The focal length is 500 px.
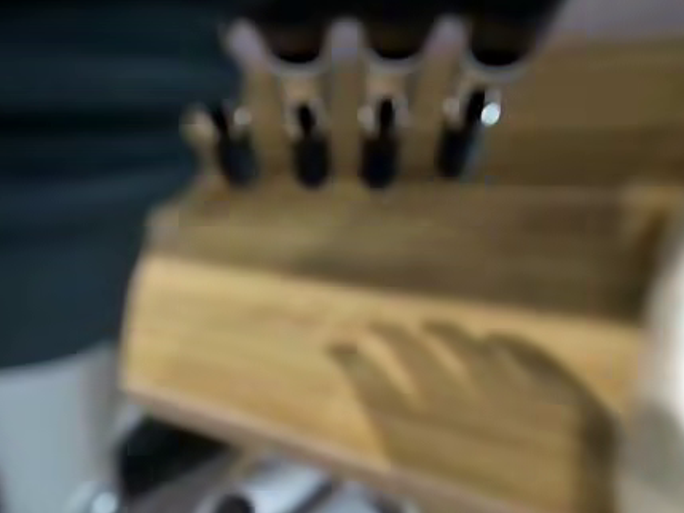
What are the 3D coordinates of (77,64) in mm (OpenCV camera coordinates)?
(-27, -20, 54)

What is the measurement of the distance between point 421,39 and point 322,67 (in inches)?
1.27

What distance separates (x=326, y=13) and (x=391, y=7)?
12 mm

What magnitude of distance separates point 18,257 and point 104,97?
2.3 cm

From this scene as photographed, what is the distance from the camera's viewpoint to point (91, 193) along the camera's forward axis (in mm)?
62

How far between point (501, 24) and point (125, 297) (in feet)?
0.267

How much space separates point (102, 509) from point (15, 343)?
65 millimetres

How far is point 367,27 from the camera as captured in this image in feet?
0.314

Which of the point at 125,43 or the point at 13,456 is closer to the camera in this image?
the point at 125,43

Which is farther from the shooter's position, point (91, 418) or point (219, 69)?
point (91, 418)

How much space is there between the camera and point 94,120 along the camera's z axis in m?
0.059

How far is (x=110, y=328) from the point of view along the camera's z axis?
0.293 feet

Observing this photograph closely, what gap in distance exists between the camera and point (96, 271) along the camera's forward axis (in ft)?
0.238

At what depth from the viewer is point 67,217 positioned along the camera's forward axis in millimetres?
62

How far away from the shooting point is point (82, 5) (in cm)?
5.2

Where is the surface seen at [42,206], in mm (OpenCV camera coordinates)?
(-34, -6, 59)

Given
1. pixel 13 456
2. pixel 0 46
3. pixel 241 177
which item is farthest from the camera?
pixel 241 177

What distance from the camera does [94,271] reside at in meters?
0.072

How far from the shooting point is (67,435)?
94 millimetres

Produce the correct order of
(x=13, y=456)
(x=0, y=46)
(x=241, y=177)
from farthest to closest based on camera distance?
1. (x=241, y=177)
2. (x=13, y=456)
3. (x=0, y=46)

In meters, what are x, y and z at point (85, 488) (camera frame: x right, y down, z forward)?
(-0.054, 0.049, 0.106)

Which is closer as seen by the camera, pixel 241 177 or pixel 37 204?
pixel 37 204
